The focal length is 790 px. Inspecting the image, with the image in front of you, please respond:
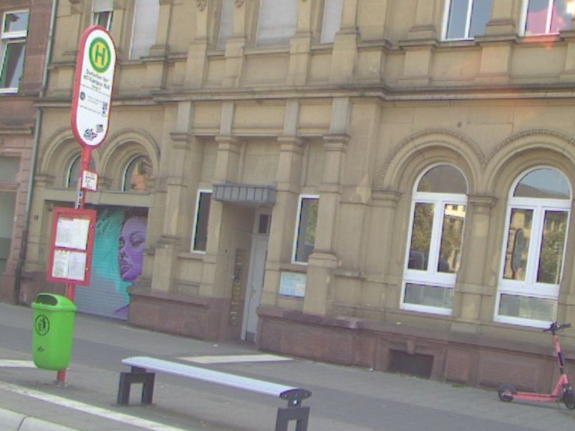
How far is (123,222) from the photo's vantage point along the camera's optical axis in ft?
62.3

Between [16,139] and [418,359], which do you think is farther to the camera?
[16,139]

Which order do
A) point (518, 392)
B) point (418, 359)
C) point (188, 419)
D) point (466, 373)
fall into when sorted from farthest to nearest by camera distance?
point (418, 359) > point (466, 373) > point (518, 392) > point (188, 419)

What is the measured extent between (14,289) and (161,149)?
548 centimetres

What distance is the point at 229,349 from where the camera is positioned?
1469 centimetres

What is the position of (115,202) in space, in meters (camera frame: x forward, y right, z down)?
(17.95, -3.85, -0.25)

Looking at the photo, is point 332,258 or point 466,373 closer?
point 466,373

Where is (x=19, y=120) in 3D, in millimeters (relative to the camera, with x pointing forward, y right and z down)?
(20110, -6623, -2212)

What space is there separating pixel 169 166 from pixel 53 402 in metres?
10.2

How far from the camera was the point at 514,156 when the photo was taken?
13.3 meters

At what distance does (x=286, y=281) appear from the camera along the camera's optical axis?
586 inches

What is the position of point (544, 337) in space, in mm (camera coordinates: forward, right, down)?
(12562, 4168, 1898)

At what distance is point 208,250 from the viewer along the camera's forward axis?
626 inches

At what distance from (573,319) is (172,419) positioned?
7.72m

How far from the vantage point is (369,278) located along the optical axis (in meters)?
14.2

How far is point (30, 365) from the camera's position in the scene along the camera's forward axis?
9683 millimetres

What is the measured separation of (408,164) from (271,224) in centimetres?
352

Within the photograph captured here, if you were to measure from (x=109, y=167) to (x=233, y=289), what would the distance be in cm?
443

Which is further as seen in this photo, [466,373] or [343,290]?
[343,290]

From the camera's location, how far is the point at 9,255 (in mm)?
21691

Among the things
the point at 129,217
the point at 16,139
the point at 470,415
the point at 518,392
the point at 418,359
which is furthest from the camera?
the point at 16,139

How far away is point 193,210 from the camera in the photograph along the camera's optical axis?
1669 centimetres

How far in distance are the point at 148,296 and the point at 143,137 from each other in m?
3.48
